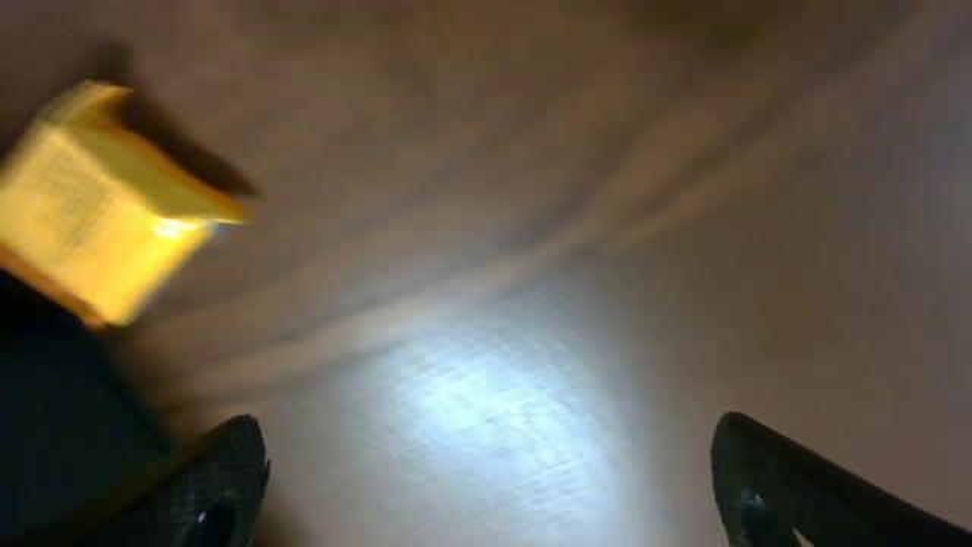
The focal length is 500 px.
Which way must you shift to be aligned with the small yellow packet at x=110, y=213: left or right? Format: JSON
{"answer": "left"}
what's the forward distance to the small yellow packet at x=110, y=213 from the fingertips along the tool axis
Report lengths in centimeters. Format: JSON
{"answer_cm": 7.2}
